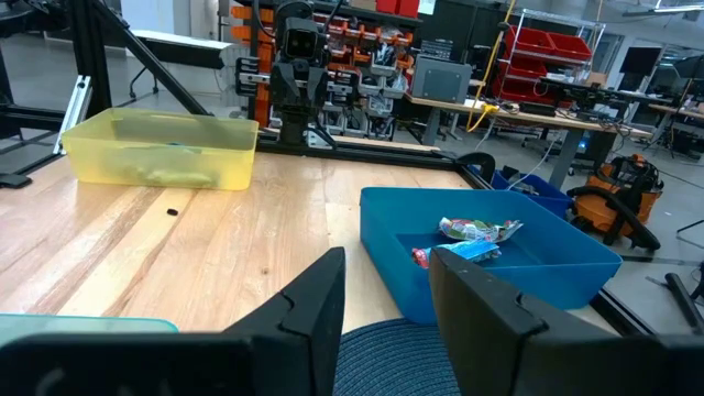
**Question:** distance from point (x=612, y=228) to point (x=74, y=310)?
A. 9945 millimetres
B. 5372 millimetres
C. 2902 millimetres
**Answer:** C

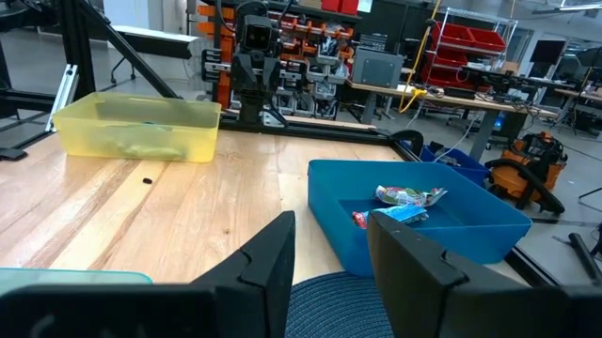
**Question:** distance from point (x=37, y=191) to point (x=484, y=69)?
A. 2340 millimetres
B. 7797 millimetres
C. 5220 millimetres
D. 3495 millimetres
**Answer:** D

